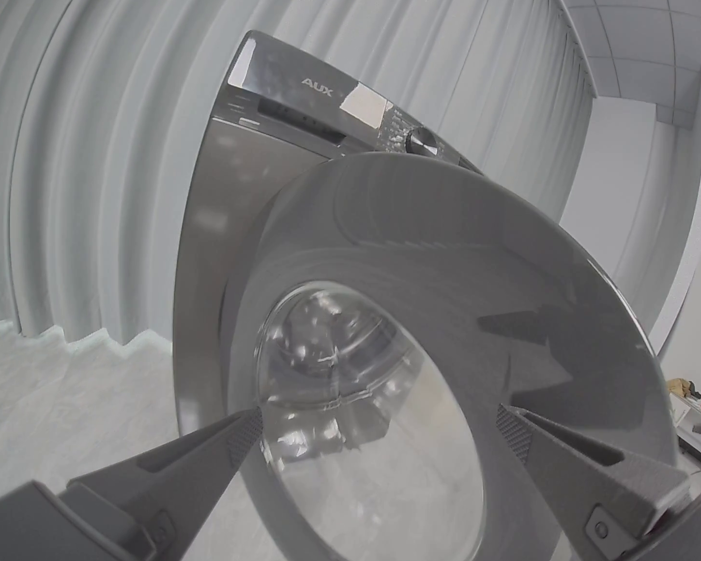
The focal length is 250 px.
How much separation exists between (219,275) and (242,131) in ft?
0.615

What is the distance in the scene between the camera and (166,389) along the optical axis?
25.89 inches

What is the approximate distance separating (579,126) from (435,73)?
6.072ft

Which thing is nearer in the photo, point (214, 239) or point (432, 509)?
point (214, 239)

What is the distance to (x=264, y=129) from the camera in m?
0.278

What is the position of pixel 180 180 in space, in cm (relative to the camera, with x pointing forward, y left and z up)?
(65.4, 51.3, 29.9)

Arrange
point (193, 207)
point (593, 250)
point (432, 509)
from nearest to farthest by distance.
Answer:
point (193, 207) < point (432, 509) < point (593, 250)

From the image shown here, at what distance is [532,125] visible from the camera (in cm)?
124.1

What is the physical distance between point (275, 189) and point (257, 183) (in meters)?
0.025

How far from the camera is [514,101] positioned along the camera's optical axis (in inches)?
43.33

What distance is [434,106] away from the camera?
0.924m

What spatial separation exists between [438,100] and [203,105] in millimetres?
916

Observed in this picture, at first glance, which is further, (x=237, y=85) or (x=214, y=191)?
(x=214, y=191)

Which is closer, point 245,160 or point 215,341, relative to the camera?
point 245,160

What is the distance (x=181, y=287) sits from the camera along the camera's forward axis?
0.311 m

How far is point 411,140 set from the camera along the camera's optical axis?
35.8cm

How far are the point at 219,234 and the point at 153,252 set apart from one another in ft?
2.048

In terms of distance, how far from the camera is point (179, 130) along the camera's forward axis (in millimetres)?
606

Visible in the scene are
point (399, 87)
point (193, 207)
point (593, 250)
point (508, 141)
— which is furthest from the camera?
point (593, 250)

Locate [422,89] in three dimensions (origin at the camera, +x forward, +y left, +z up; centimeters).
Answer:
(88.3, -29.0, 81.6)

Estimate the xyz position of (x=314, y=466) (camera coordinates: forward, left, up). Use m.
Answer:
(0.601, 0.108, -0.516)

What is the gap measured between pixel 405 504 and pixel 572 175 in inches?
109.89

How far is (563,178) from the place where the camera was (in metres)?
1.669
